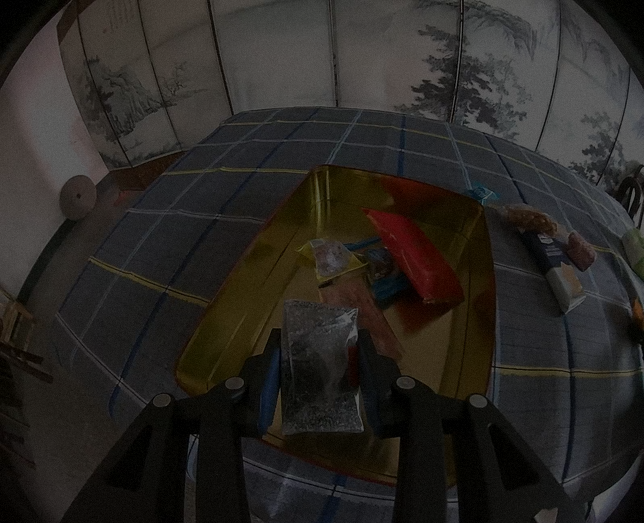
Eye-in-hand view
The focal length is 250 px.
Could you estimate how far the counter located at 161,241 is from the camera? 26.8 centimetres
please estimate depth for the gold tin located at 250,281 19.0 centimetres
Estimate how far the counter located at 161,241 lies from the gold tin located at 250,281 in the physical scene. 17.4 centimetres
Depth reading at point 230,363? 17.4 centimetres
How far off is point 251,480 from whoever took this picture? 12.0 centimetres
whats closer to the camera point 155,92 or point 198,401 point 198,401
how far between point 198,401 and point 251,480 11.0 centimetres
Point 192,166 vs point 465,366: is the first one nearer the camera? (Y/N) N
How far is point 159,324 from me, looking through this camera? 19.8 centimetres
